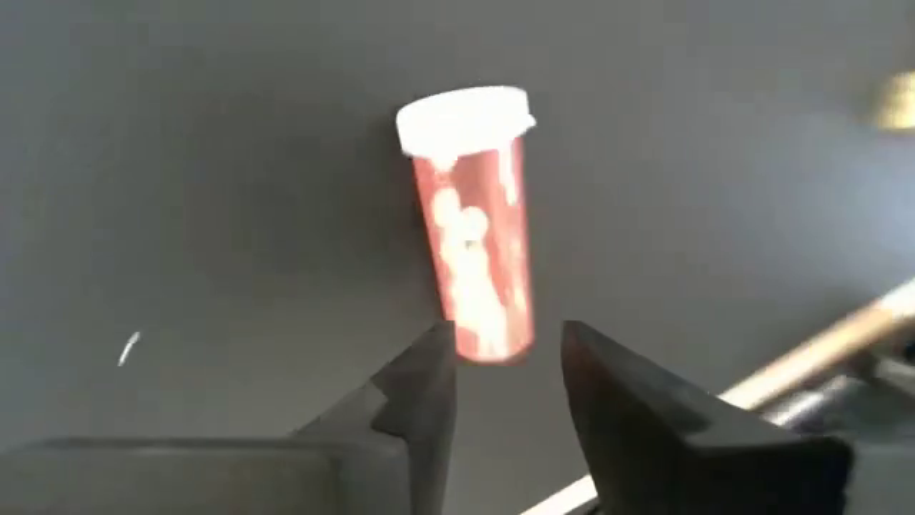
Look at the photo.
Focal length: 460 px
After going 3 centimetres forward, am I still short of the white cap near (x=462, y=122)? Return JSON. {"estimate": false}
